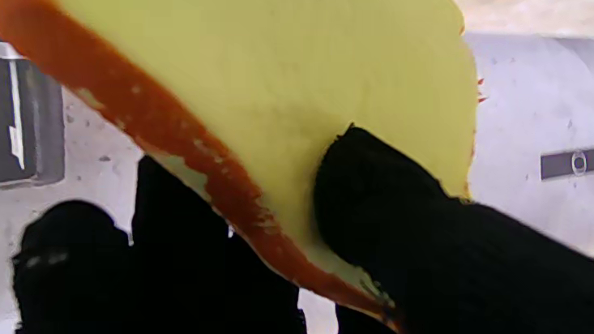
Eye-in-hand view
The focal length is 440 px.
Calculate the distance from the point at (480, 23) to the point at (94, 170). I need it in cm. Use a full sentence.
Taking depth into account, the point at (480, 23) and the point at (94, 170) are 41.4 centimetres apart.

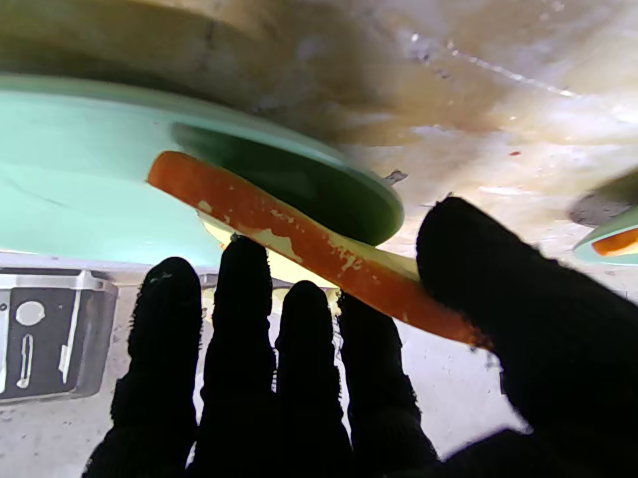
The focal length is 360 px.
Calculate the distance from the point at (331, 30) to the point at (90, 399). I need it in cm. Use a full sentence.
Taking depth into account, the point at (331, 30) and the point at (90, 399) are 37.7 centimetres apart.

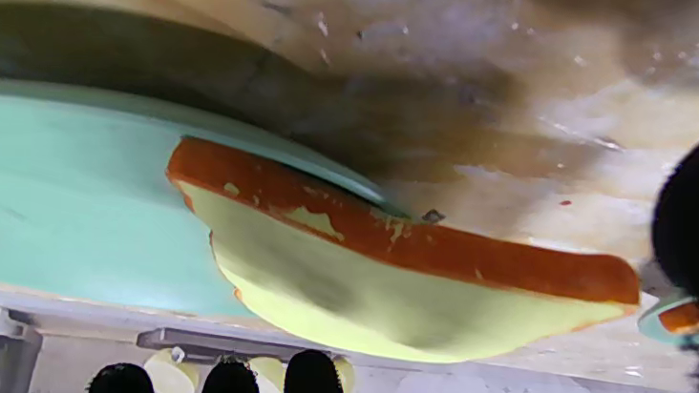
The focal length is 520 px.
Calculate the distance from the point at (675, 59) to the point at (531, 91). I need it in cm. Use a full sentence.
Taking depth into account, the point at (675, 59) and the point at (531, 91) are 2.5 centimetres apart.

